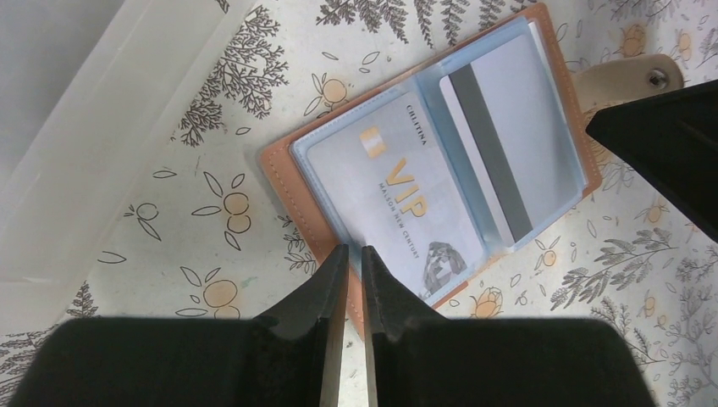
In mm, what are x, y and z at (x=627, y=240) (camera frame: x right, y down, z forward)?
(166, 21, 224)

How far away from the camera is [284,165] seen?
14.2 cm

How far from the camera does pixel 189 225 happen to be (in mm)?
139

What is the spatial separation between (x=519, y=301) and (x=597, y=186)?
7.8 cm

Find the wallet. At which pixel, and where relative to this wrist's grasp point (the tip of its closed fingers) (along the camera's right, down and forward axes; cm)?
(279,174), offset (-2.9, -3.2, -0.7)

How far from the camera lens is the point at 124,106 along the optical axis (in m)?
0.095

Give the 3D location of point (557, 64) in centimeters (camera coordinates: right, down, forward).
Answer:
(9.9, -7.2, 18.2)

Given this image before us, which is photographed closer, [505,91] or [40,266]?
[40,266]

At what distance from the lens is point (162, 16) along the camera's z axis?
0.094 meters

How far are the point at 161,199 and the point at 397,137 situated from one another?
95 mm

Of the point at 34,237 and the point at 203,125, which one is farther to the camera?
the point at 203,125

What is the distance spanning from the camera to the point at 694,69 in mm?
228

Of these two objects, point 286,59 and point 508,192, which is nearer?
point 286,59

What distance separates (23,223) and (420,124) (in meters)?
0.132

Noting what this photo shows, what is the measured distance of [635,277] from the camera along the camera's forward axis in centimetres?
23.1

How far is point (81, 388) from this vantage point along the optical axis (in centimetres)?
3.0

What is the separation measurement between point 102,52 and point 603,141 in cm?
19.6

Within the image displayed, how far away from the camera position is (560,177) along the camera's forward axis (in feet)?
0.599
